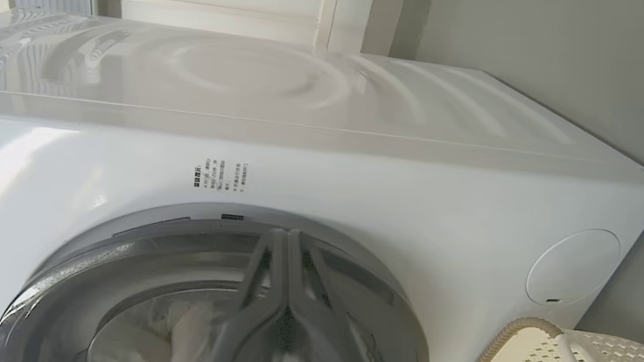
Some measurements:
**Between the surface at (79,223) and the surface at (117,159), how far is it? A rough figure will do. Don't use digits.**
Sixty-eight millimetres.

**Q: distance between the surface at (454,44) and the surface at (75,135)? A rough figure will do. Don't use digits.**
Seven hundred sixty millimetres.

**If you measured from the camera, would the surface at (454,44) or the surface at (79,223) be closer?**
The surface at (79,223).

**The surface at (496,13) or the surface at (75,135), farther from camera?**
The surface at (496,13).

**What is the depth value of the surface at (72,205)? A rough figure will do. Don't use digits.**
Three hundred eighteen millimetres.

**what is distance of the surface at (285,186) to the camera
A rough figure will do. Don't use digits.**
Three hundred forty-five millimetres.

